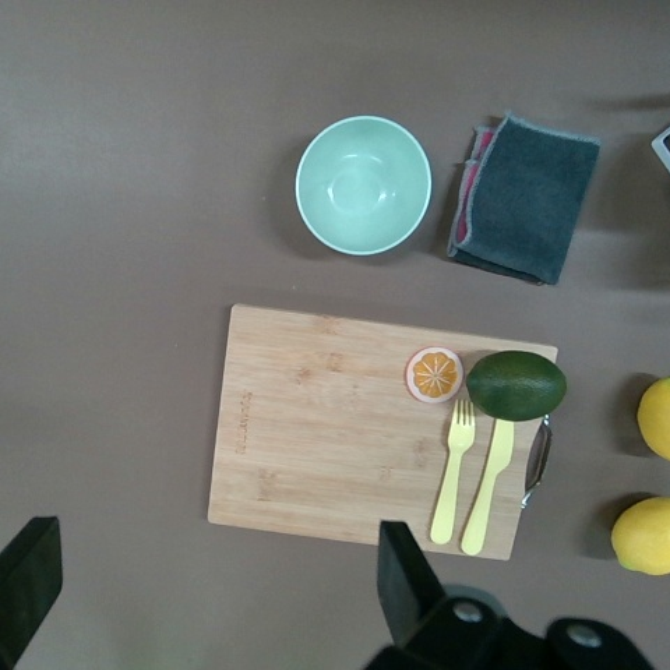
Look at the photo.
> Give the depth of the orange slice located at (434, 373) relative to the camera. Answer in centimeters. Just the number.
54.0
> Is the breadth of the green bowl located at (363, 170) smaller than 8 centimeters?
No
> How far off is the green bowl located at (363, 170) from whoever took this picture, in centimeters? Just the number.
51.2
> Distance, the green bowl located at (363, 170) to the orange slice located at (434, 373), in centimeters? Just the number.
21.0
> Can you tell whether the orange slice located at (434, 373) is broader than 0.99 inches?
Yes
